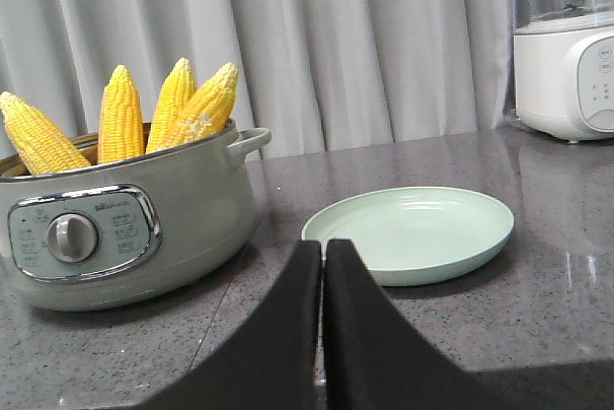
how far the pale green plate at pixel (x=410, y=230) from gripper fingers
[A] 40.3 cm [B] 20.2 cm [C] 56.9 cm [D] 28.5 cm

[A]

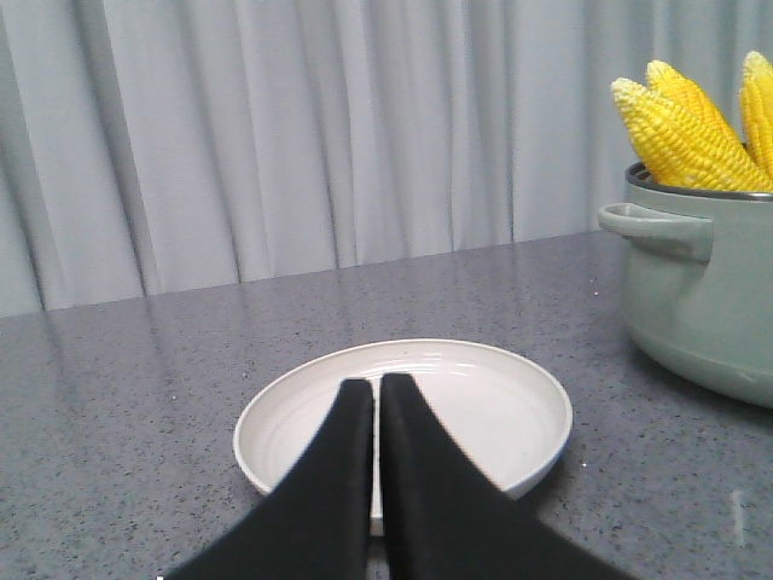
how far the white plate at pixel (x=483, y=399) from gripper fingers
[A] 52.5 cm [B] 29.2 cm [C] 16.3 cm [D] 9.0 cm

[B]

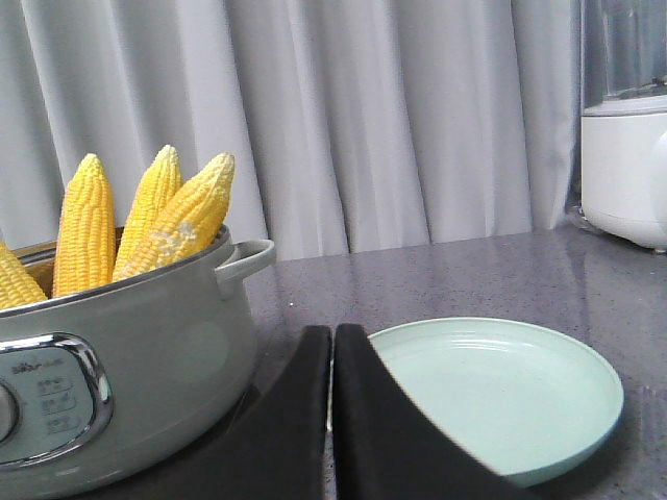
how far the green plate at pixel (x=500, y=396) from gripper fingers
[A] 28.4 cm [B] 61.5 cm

[A]

